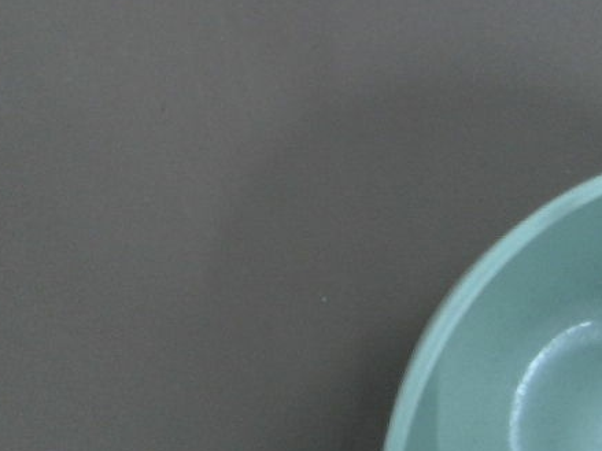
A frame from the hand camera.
(1) Distance of the bowl at x=599, y=379 from the lens?
Solution: 16.3 centimeters
(2) How much distance separates the camera from the point at x=114, y=173?
Solution: 16.6 centimeters
(3) Depth reading at the point at x=30, y=387?
Solution: 16.7 centimeters
